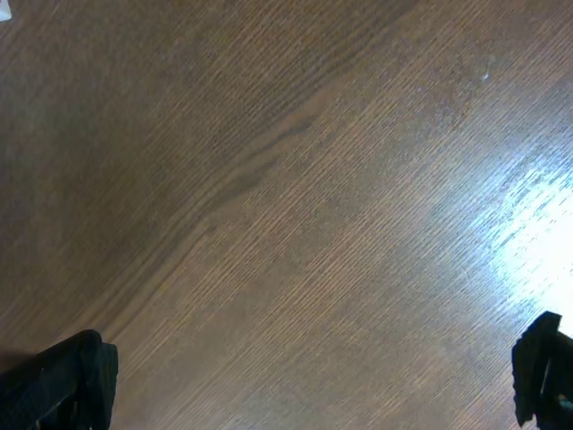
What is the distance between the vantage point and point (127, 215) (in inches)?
10.52

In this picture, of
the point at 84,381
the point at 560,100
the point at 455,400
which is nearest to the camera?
the point at 84,381

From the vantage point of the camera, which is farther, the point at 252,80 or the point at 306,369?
the point at 306,369

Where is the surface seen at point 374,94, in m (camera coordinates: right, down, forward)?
(0.058, -0.079, 0.253)

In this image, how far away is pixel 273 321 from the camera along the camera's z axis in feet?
0.90

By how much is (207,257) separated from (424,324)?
159mm

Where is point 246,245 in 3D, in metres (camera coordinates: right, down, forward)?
(-0.027, 0.021, 0.267)

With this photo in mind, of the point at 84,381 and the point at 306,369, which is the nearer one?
the point at 84,381

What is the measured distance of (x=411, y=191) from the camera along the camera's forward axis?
10.21 inches

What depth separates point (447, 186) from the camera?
10.17 inches

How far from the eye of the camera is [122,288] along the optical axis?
0.897ft

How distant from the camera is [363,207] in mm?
262

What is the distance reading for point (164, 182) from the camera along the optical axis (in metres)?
0.26

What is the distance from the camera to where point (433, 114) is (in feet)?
0.83

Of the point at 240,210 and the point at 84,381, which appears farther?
the point at 240,210

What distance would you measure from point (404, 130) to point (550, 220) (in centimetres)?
11.9

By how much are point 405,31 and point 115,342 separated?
29.1 centimetres

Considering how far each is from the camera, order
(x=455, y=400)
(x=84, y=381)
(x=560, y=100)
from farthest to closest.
(x=455, y=400)
(x=560, y=100)
(x=84, y=381)

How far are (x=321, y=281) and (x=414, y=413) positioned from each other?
0.12 m

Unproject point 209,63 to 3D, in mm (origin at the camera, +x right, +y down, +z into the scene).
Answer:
(-50, -99, 254)

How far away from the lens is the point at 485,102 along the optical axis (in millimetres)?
251

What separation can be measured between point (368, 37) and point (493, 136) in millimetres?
106

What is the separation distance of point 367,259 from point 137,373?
183 millimetres
